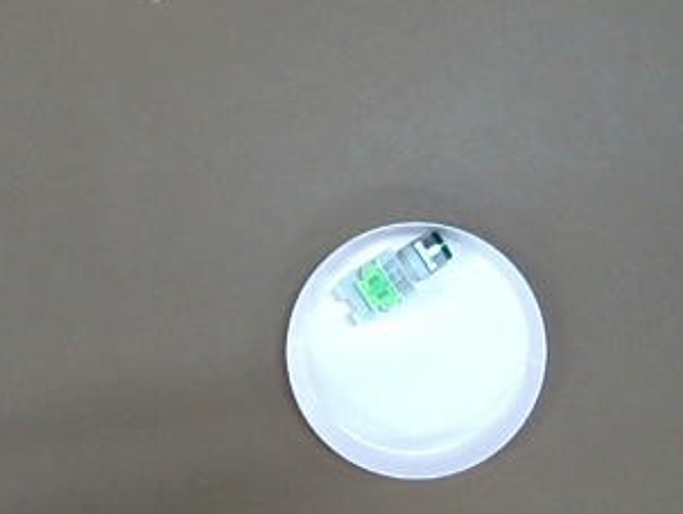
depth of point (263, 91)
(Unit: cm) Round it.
approximately 64 centimetres
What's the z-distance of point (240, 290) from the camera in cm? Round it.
approximately 65 centimetres
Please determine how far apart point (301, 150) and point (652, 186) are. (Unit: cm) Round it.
approximately 25 centimetres
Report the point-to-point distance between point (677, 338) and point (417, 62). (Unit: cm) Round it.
approximately 27 centimetres
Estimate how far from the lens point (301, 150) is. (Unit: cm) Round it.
approximately 65 centimetres
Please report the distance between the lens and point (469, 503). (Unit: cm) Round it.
approximately 65 centimetres
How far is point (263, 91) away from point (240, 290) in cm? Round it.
approximately 15 centimetres
